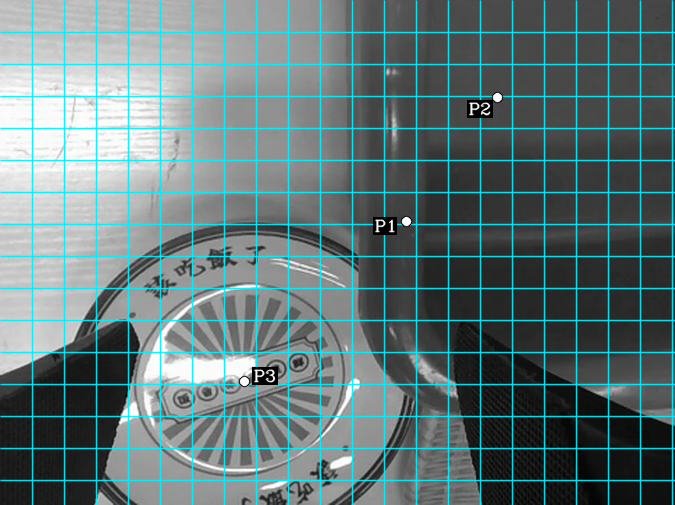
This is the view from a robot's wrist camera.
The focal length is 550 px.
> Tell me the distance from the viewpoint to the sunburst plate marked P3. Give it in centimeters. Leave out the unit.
32.1
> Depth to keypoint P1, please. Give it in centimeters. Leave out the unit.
17.6
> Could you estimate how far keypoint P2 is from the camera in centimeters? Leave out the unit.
32.3
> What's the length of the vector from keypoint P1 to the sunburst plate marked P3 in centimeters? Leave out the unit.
18.5
